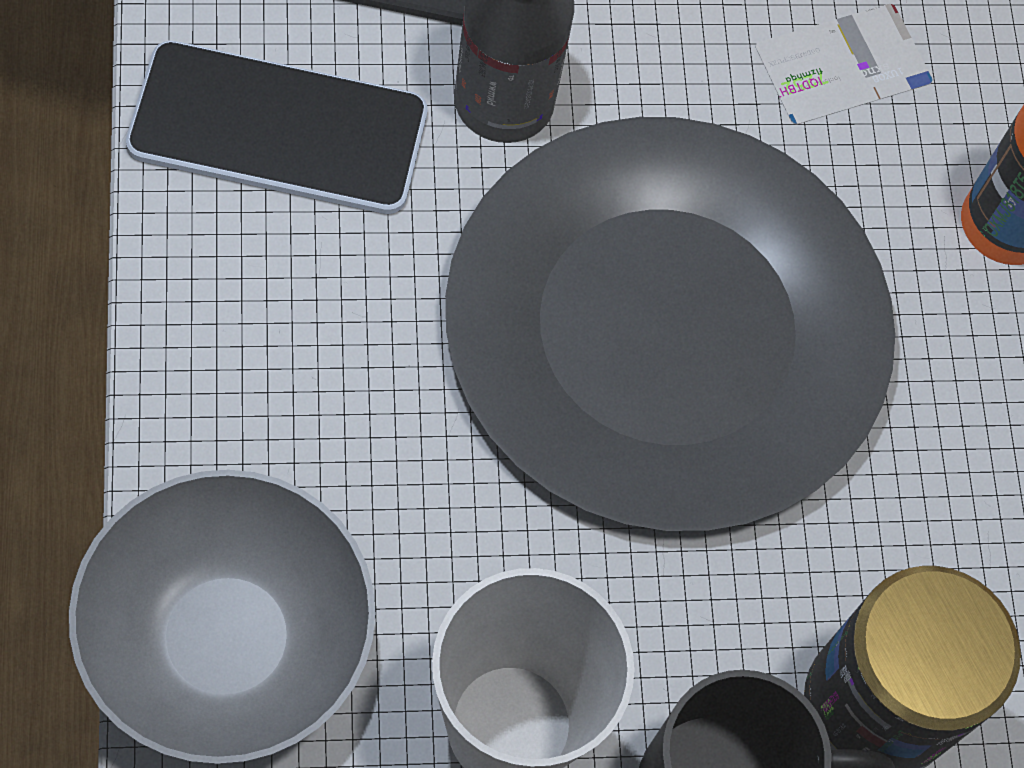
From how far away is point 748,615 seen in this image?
1016 mm

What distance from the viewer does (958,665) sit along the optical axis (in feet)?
2.95

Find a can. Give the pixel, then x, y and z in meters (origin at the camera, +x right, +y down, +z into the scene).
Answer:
(916, 666), at (0.175, 0.122, 0.898)

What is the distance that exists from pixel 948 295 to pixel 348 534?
350 mm

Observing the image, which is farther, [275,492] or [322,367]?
[322,367]

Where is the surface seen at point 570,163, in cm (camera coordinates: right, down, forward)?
(3.1, -11.6, 108.8)

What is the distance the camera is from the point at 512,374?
41.02 inches

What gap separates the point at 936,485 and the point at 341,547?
1.003ft

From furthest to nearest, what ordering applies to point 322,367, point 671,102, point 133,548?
point 671,102 > point 322,367 > point 133,548

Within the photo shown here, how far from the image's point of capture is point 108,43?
6.311ft

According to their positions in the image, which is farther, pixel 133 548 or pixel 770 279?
pixel 770 279

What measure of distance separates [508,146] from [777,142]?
0.478 ft

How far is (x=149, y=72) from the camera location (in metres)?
1.09

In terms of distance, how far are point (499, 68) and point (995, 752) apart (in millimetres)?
413

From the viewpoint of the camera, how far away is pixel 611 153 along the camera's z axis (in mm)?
1093

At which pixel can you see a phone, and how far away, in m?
(277,127), 1.087 m

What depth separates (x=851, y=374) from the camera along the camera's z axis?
1057mm

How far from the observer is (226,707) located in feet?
3.19

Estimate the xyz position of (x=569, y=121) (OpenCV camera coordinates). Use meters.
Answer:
(0.031, -0.141, 1.113)
